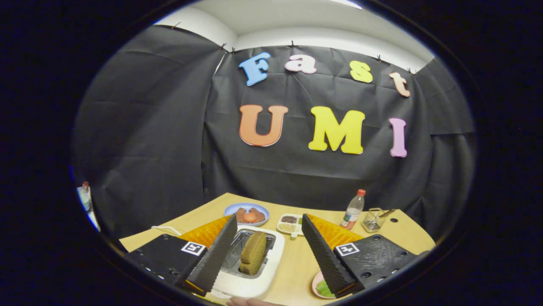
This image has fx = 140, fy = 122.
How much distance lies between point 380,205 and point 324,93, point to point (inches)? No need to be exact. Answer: about 39 inches
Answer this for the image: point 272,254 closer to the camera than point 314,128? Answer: yep
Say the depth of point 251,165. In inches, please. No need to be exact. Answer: about 35 inches
